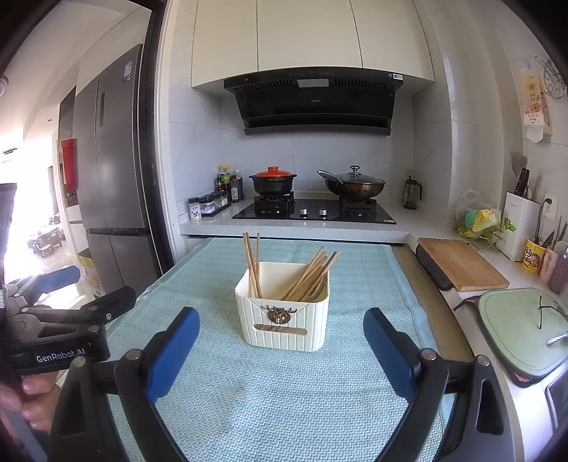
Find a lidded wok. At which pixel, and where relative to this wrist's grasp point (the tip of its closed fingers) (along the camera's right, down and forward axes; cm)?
(351, 185), offset (32.1, -31.0, 79.2)

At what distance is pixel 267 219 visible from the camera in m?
0.971

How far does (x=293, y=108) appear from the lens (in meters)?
1.043

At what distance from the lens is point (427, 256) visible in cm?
57.4

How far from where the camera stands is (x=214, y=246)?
2.835 feet

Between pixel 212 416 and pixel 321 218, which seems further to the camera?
pixel 321 218

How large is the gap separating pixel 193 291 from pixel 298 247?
1.372 feet

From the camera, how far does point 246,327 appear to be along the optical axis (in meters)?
0.385

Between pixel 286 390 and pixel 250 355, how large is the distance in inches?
4.12

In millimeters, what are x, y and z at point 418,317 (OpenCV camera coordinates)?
(326, 168, 420)

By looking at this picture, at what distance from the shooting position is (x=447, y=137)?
67.6 cm

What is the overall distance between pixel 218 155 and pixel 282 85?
2.044 feet

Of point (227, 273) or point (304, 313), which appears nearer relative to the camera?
point (304, 313)

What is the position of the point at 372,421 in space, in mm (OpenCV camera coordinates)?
(140, 267, 229)

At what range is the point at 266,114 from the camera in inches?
43.36

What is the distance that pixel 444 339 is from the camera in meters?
0.348

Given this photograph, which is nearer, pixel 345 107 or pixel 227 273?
pixel 227 273

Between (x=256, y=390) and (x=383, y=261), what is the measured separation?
578 millimetres
